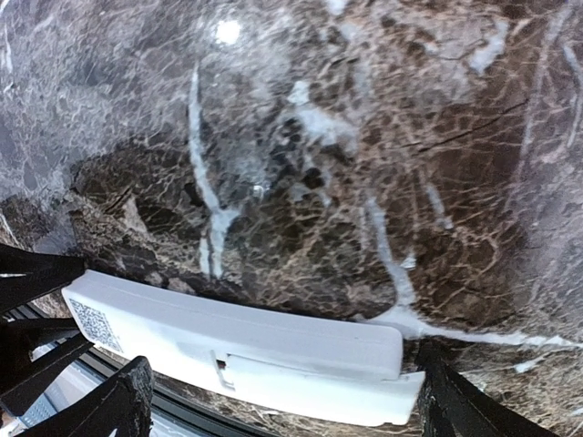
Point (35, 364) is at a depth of 4.6 in.
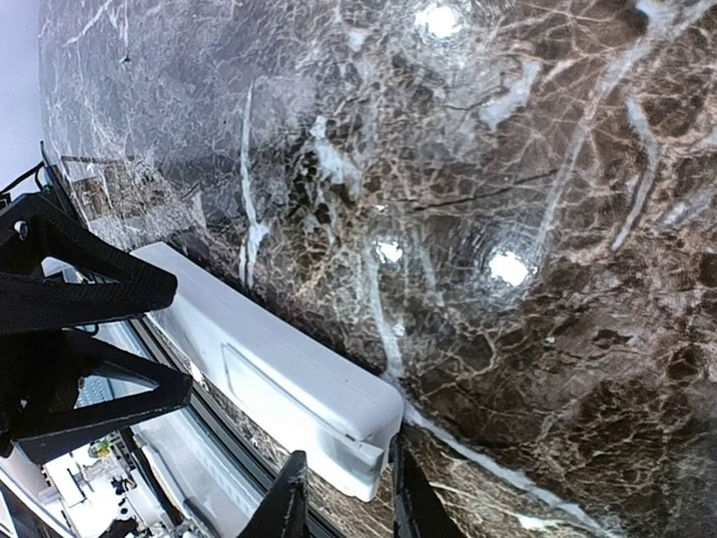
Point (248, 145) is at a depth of 4.5 in.
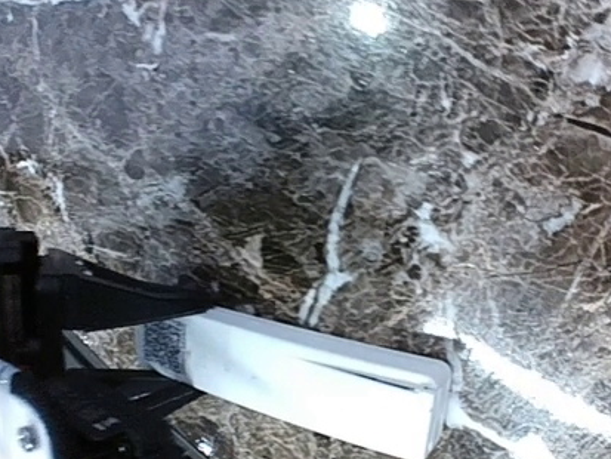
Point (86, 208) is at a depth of 11.0 in.
